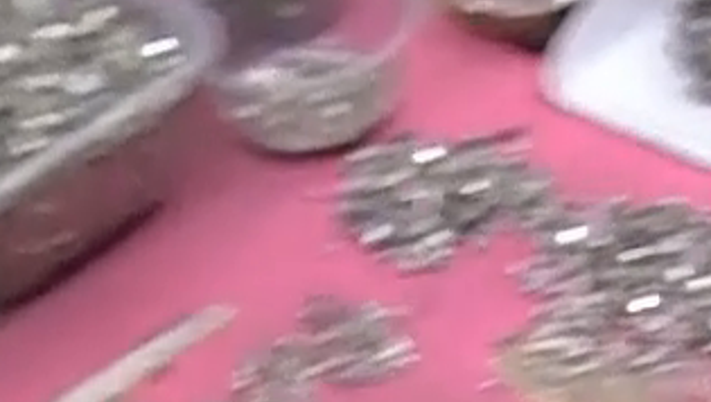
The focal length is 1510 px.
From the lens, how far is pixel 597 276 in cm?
60.6

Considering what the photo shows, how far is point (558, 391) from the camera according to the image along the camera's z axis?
22.30 inches

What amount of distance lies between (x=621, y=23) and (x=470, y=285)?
18.8 cm

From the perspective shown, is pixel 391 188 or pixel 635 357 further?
pixel 391 188

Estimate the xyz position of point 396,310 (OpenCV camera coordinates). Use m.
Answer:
(0.016, 0.044, 0.611)

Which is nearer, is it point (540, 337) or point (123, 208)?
point (540, 337)

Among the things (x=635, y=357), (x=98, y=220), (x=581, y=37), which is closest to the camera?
(x=635, y=357)

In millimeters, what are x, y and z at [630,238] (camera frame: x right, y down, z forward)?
(114, 15, 621)

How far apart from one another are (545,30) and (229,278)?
8.43 inches

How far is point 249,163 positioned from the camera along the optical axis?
2.261ft

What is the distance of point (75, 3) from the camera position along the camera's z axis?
27.58 inches

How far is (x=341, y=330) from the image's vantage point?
23.86 inches

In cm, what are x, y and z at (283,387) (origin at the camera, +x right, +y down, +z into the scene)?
(-2.8, 7.2, 58.9)

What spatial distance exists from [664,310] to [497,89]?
15.8cm

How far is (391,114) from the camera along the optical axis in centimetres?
70.0

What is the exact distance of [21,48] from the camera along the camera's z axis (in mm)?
647

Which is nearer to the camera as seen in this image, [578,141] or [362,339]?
[362,339]

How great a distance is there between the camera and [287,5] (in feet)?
2.49

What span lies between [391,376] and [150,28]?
0.653 feet

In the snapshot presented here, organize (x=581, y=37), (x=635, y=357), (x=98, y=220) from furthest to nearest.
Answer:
(x=581, y=37)
(x=98, y=220)
(x=635, y=357)

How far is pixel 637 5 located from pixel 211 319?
0.27m

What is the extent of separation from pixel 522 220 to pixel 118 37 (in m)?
0.19

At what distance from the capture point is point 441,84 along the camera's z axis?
70.0 cm
